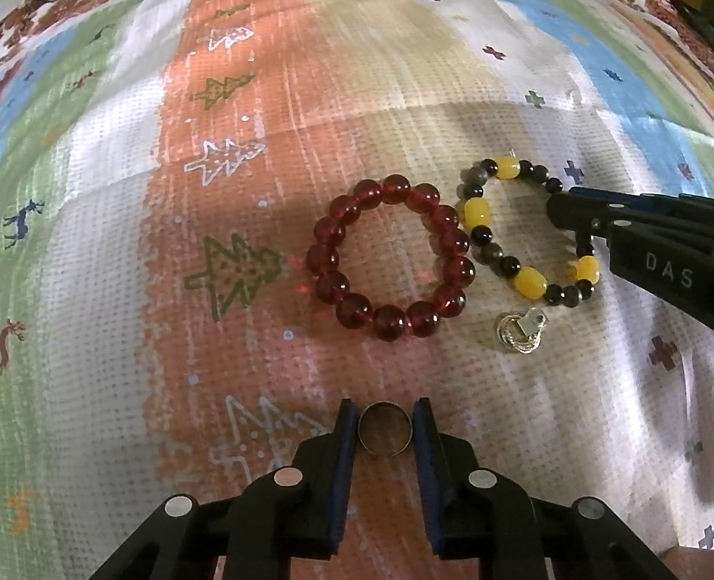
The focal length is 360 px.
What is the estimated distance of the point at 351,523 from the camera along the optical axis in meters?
0.106

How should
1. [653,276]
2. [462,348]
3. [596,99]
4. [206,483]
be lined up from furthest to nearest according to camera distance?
[596,99], [462,348], [206,483], [653,276]

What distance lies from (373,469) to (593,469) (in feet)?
0.307

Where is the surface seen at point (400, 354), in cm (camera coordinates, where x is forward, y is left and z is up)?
(13.1, -1.6, -2.4)

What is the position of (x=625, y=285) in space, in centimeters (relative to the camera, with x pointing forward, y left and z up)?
(14.8, -13.8, 0.6)

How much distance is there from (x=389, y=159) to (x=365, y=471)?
13.9 cm

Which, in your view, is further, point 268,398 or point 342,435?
point 268,398

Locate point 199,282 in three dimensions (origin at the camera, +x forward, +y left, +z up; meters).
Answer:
(0.139, 0.065, 0.004)

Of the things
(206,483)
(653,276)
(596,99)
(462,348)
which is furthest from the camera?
(596,99)

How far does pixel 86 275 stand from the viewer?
5.37 inches

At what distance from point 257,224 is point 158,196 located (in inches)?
2.32

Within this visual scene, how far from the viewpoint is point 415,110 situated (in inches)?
7.14

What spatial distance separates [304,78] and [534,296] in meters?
0.178

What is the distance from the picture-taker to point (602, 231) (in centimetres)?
13.2

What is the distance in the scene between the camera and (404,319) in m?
0.131

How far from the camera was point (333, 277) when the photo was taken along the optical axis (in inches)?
5.43

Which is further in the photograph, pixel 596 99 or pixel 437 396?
pixel 596 99

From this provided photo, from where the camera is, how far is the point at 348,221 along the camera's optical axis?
0.498 ft

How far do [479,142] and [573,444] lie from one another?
0.154 metres

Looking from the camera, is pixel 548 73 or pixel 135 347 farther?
pixel 548 73

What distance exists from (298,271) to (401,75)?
144mm

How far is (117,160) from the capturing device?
0.166 metres

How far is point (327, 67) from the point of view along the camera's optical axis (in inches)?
7.73
